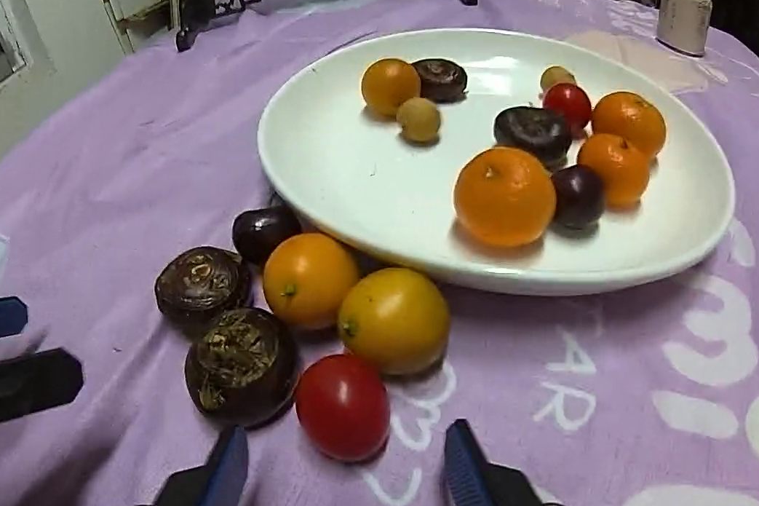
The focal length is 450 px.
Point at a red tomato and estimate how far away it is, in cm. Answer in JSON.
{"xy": [340, 395], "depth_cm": 13.1}
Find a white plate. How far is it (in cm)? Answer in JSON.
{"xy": [340, 165], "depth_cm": 23.0}
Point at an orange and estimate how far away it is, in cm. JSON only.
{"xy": [502, 198], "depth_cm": 15.7}
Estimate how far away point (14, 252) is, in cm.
24.2
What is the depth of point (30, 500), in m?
0.138
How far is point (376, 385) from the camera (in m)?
0.135
